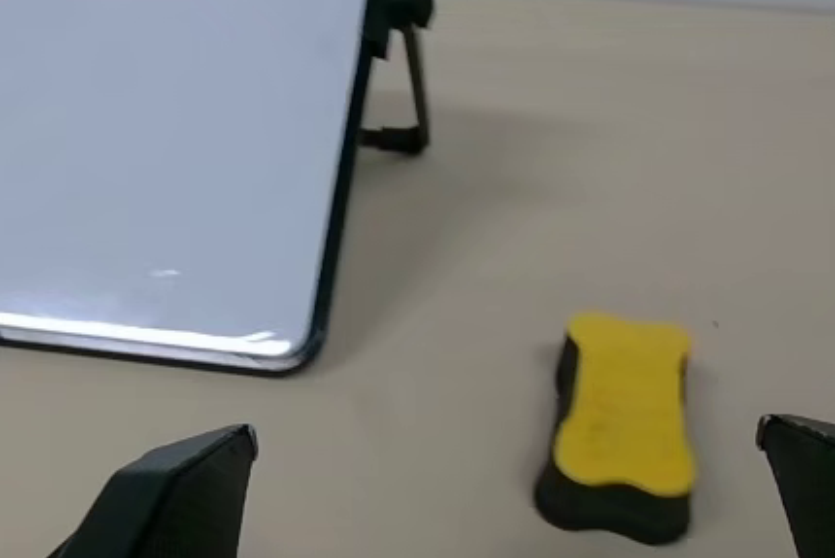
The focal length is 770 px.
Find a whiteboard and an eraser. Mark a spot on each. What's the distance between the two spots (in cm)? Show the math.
Whiteboard: pixel (181, 96), depth: about 24.0 cm
Eraser: pixel (618, 471), depth: about 18.6 cm
Offset in the image plane: about 16.7 cm
Depth offset = 24.0 - 18.6 = 5.4 cm
Distance = sqrt(offset in the image plane^2 + depth offset^2) = sqrt(16.7^2 + 5.4^2) = 17.6 cm
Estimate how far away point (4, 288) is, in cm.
23.0
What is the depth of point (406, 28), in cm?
26.1
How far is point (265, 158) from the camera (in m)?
0.236
